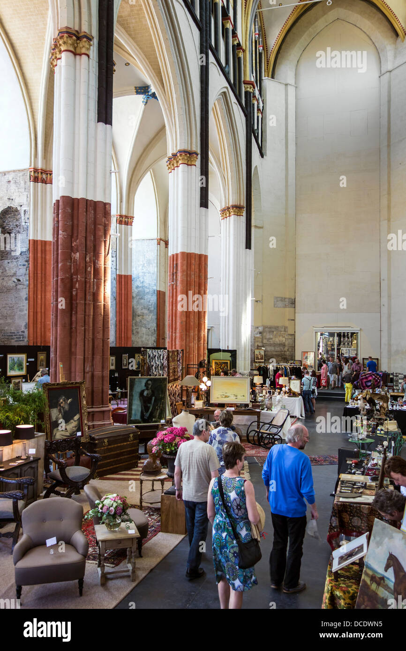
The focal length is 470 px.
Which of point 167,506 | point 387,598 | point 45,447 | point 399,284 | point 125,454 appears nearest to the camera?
point 387,598

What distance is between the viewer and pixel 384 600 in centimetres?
253

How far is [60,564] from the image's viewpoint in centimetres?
407

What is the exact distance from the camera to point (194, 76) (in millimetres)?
14406

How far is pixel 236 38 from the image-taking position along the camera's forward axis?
19.3 m

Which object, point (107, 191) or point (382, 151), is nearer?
point (107, 191)

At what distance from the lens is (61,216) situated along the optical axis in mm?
8555

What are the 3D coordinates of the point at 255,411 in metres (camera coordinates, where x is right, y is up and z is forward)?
(1.17, -1.91, 10.39)

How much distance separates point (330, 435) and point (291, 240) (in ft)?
51.7

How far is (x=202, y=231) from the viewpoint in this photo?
587 inches

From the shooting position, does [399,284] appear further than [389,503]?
Yes

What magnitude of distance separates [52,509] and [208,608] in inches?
68.1

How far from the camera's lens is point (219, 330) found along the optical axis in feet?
95.6

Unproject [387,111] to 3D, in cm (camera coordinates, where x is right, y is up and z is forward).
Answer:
(945, 1101, 2411)

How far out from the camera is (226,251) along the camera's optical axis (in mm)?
20953

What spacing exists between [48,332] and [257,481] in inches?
386

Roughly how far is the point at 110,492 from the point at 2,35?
1381 centimetres

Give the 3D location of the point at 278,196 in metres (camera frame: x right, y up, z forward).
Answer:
(4.16, 7.10, 25.81)

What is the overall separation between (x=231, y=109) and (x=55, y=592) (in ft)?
61.0

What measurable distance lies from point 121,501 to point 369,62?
1079 inches

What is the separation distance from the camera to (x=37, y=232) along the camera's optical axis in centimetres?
1505

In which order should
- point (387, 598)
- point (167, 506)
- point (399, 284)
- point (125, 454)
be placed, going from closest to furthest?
point (387, 598) < point (167, 506) < point (125, 454) < point (399, 284)

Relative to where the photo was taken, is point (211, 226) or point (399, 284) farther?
point (211, 226)
